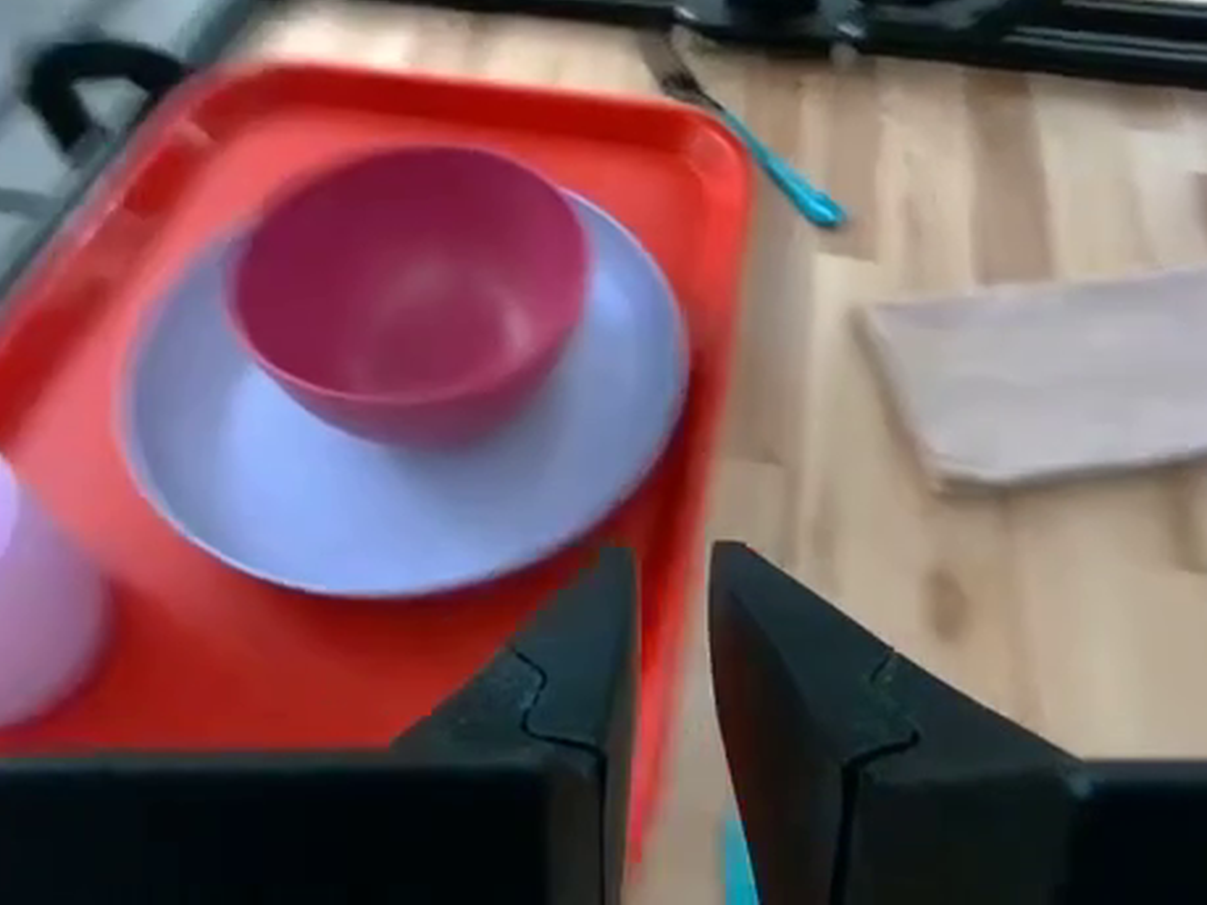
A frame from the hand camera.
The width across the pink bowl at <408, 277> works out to 14 cm.
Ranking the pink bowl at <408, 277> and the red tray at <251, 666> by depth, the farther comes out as the pink bowl.
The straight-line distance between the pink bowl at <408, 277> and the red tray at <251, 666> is 19 cm.
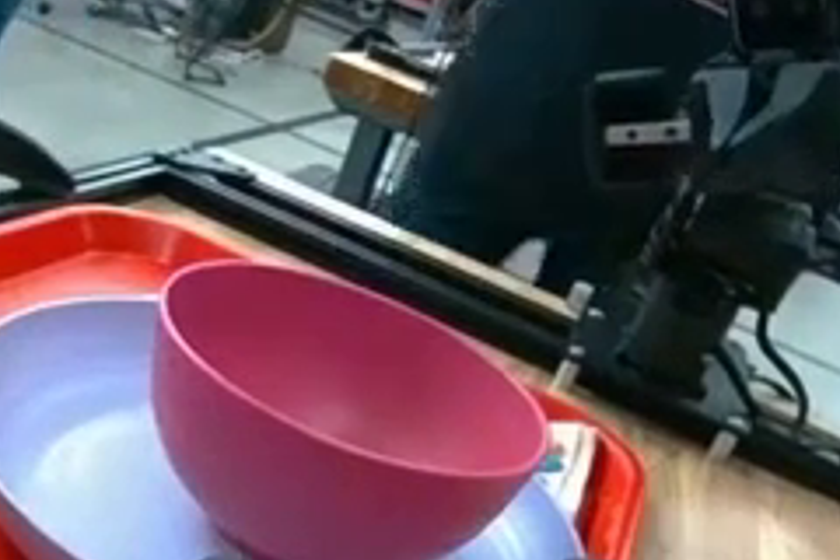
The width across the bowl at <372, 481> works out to 12 cm.
